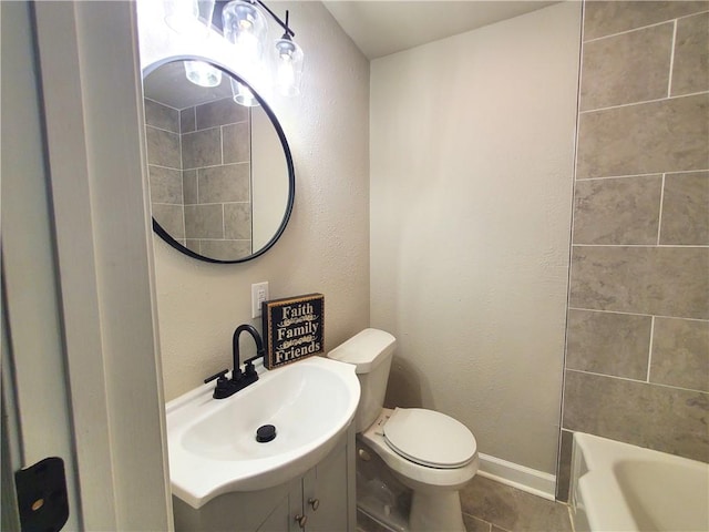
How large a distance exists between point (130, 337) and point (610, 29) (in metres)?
1.88

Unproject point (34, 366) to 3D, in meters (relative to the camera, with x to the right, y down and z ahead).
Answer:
(-0.29, 0.09, 0.26)

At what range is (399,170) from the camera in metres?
1.70

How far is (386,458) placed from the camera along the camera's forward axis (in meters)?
1.24

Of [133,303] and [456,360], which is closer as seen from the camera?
[133,303]

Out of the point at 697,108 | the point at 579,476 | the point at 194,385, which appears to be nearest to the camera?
the point at 194,385

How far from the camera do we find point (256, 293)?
1.10 m

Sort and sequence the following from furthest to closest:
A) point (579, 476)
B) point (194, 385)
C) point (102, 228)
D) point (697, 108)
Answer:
1. point (579, 476)
2. point (697, 108)
3. point (194, 385)
4. point (102, 228)

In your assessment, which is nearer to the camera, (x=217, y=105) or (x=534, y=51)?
(x=217, y=105)

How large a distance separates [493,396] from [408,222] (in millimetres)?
1061

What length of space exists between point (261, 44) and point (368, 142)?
89cm

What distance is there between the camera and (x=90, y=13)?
29 cm

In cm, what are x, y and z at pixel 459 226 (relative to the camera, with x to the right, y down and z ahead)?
(57, -21, 157)

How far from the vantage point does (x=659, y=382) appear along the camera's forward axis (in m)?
1.20

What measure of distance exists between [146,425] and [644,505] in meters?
1.73

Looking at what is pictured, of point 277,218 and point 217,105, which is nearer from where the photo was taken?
point 217,105

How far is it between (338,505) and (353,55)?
81.4 inches

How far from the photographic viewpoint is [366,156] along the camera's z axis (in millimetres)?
1748

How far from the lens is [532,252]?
142 cm

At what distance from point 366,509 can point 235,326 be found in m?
1.14

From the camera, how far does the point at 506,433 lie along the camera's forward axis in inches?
60.7

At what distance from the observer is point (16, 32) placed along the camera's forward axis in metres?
0.24

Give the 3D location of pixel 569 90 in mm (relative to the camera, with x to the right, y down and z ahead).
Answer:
(965, -786, 1297)
